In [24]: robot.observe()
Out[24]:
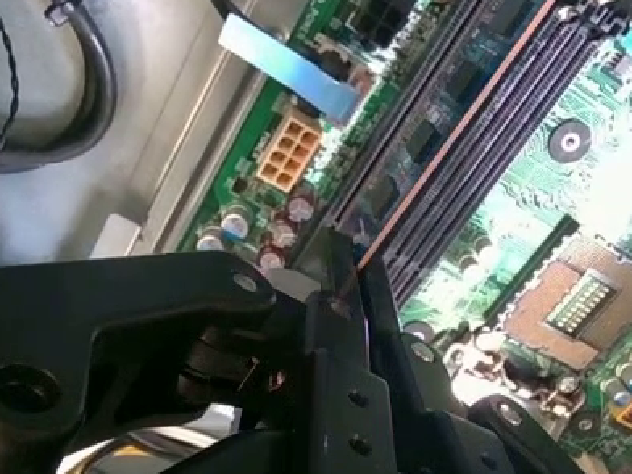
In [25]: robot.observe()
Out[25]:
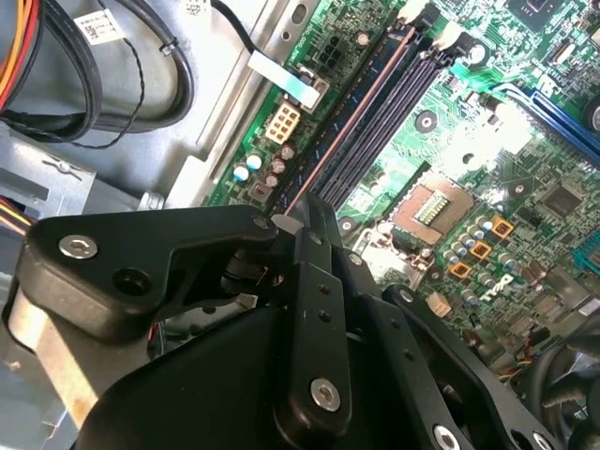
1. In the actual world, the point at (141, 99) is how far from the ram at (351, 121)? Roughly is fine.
About 106 mm
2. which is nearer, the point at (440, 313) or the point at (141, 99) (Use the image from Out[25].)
The point at (141, 99)
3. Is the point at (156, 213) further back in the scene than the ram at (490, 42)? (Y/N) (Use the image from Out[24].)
Y
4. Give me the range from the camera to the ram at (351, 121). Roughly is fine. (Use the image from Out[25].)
About 166 mm
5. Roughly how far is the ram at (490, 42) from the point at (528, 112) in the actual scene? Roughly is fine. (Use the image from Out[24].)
About 21 mm
